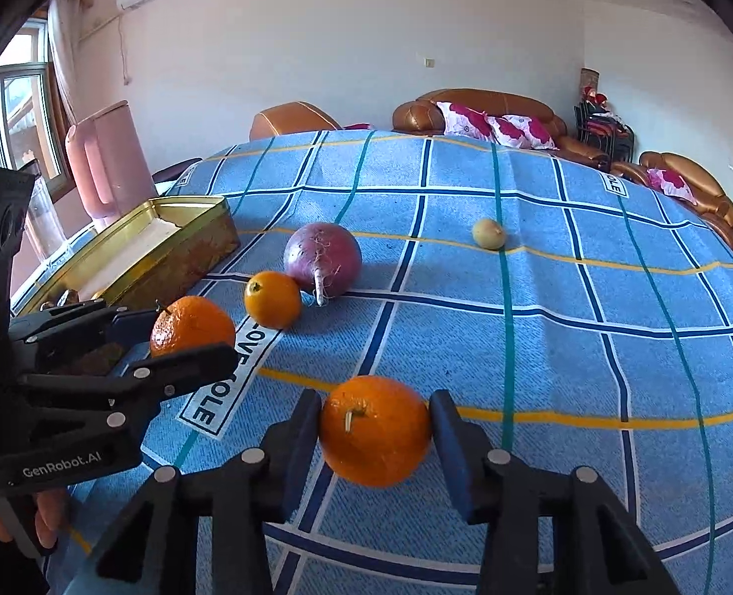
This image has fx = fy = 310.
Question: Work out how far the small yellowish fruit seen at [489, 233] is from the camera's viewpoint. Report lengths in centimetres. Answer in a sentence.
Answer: That's 24.0 cm.

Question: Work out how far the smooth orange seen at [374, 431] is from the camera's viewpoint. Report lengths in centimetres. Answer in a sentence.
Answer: That's 9.6 cm.

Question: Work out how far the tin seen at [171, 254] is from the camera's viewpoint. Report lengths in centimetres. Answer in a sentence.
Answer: That's 21.5 cm.

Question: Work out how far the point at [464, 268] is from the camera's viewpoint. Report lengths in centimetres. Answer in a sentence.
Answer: That's 22.6 cm.

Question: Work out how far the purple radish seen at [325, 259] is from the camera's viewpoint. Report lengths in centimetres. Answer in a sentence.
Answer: That's 18.4 cm.

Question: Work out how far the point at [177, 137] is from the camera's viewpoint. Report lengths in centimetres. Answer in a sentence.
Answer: That's 182.7 cm.

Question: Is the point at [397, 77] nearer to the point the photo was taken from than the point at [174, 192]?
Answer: no

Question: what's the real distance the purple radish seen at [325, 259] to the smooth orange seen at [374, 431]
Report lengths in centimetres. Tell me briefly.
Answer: Looks like 11.5 cm.

